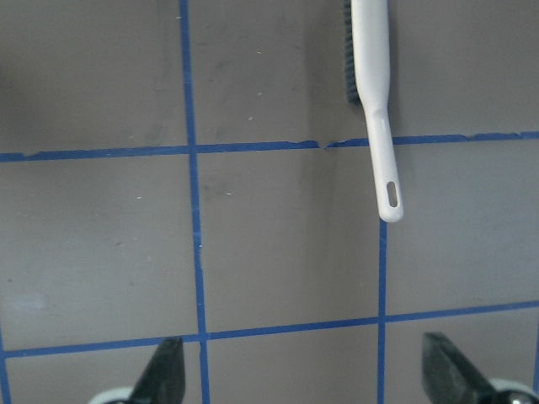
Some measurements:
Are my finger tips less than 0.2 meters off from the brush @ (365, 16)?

No.

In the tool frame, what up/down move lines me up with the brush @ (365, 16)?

Up 0.225 meters.

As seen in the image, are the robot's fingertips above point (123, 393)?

Yes.

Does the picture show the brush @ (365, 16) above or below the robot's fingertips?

Above.

